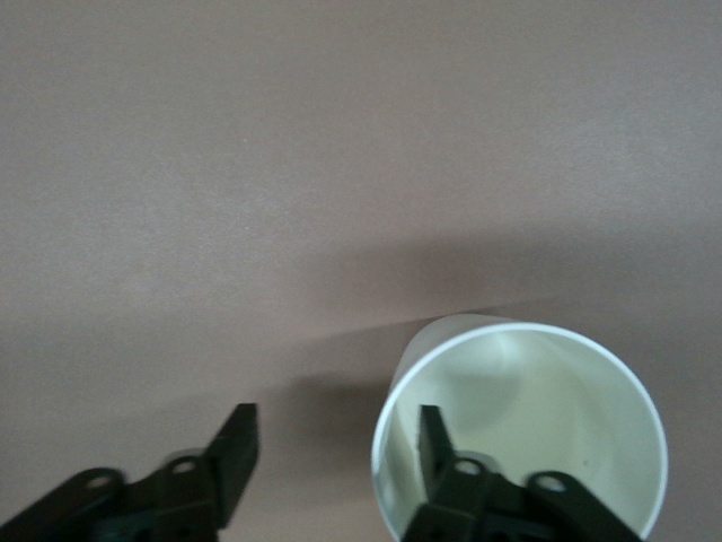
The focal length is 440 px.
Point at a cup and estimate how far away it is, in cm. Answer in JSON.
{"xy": [533, 395], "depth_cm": 18.1}
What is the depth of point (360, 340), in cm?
19.6
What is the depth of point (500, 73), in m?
0.188
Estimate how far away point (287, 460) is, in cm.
20.0
